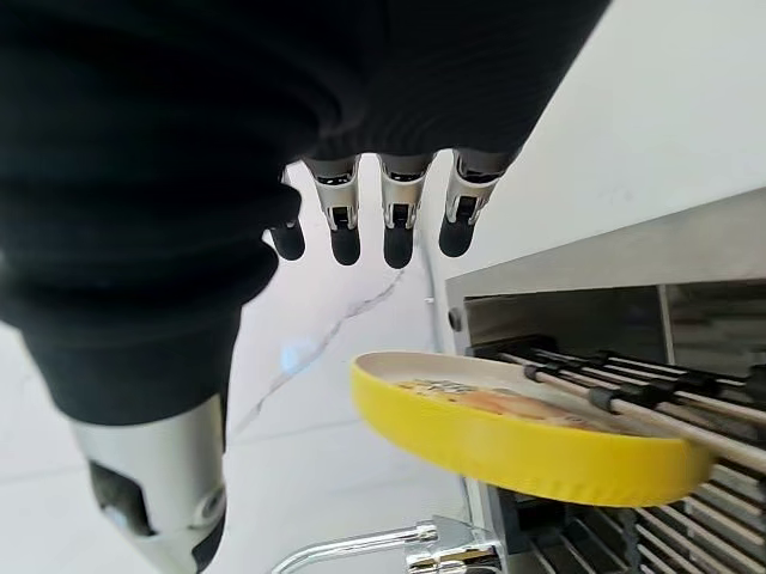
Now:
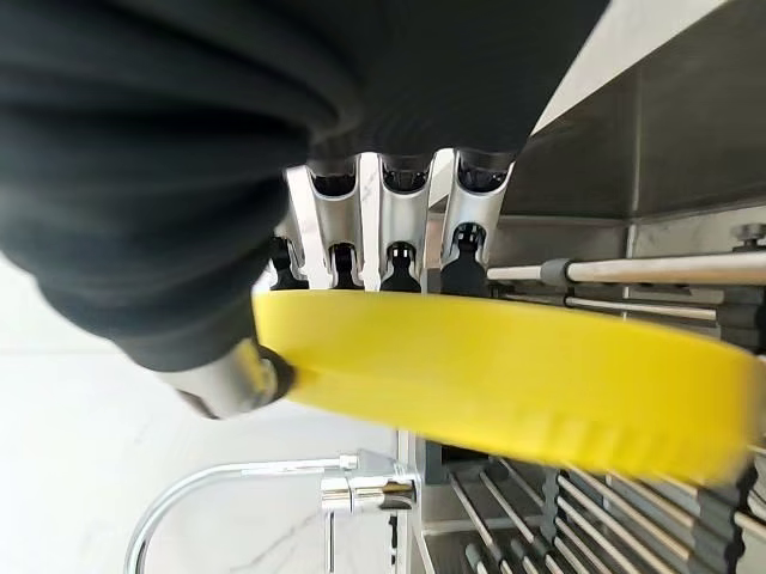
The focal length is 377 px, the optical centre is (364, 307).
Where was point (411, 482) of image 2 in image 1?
[491, 548]
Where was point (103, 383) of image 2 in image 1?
hidden
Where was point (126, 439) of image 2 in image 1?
hidden
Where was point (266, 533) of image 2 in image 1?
out of view
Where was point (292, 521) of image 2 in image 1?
out of view
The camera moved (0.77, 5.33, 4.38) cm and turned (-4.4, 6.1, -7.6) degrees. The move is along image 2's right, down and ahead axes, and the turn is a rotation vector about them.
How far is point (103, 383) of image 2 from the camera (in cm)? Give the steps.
Match in image 1: hidden, so can't triangulate
Depth by eye: about 48.5 cm
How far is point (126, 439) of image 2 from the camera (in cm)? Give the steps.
Match in image 1: hidden, so can't triangulate
Depth by eye: about 49.6 cm
